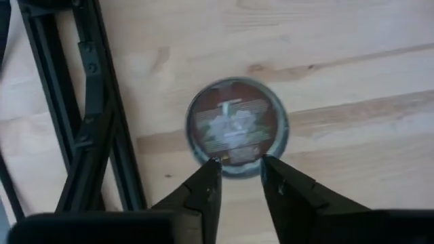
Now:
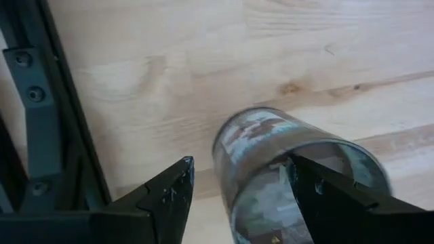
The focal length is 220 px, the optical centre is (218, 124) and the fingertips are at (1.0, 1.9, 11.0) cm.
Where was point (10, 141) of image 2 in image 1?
[75, 99]
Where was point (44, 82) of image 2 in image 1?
[97, 60]
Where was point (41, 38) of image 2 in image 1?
[97, 36]
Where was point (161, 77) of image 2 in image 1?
[166, 62]
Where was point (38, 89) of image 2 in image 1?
[93, 65]
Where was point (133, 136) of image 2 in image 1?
[149, 100]
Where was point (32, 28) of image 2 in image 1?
[93, 31]
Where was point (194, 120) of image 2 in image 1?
[190, 90]
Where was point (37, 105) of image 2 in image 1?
[92, 74]
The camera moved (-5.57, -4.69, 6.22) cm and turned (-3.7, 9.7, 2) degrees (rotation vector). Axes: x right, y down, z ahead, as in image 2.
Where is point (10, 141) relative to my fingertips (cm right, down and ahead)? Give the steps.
Match in image 1: (75, 99)
Lens distortion: small
With the camera's turn undone = (75, 99) rotated by (3.7, -9.7, -2) degrees = (12, 86)
Parallax in y = 86 − 141 = -55 px
Pixels from centre = 86 − 124 = -38 px
Depth = (focal length × move down − pixels from centre × move ahead) / parallax = (220 × (-4.69) − (-38) × 6.22) / (-55) = (-1031.8 − (-236.36)) / (-55) = -795.44 / (-55) = 14.5 cm
Right of the camera ≈ -13.9 cm
Down from the camera ≈ 1.1 cm
Offset = (right, down, depth) − fingertips = (-13.9, 1.1, 14.5) − (1.0, 1.9, 11.0) = (-14.9, -0.8, 3.5) cm
Is that point where the fingertips would close? no
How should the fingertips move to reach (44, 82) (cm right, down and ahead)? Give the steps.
Match in image 1: (97, 60)
Lens distortion: small
With the camera's turn undone = (97, 60) rotated by (3.7, -9.7, -2) degrees = (36, 41)
Parallax in y = 41 − 82 = -41 px
Pixels from centre = 41 − 124 = -83 px
Depth = (focal length × move down − pixels from centre × move ahead) / parallax = (220 × (-4.69) − (-83) × 6.22) / (-41) = (-1031.8 − (-516.26)) / (-41) = -515.54 / (-41) = 12.6 cm
Right of the camera = (x − centre x) × depth / focal length = (44 − 218) × 12.6 / 220 = -10.0 cm
Down from the camera = (y − centre y) × depth / focal length = (82 − 124) × 12.6 / 220 = -2.4 cm
Offset = (right, down, depth) − fingertips = (-10.0, -2.4, 12.6) − (1.0, 1.9, 11.0) = (-11.0, -4.3, 1.6) cm
Is that point where the fingertips would close? no
